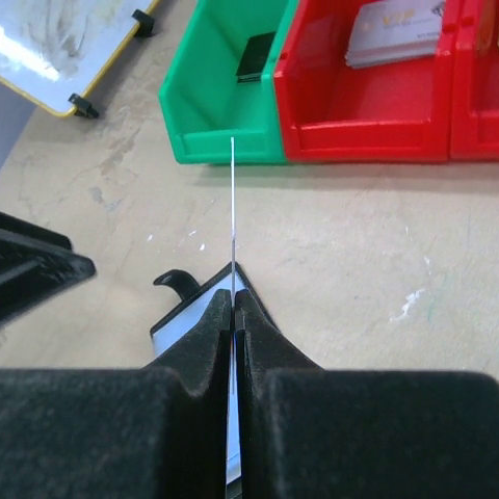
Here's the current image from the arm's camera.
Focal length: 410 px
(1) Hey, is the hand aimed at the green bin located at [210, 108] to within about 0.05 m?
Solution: Nope
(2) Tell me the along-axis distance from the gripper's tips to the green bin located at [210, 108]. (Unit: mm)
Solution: 288
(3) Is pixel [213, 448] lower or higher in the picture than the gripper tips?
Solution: Lower
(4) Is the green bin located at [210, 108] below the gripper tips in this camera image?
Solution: Nope
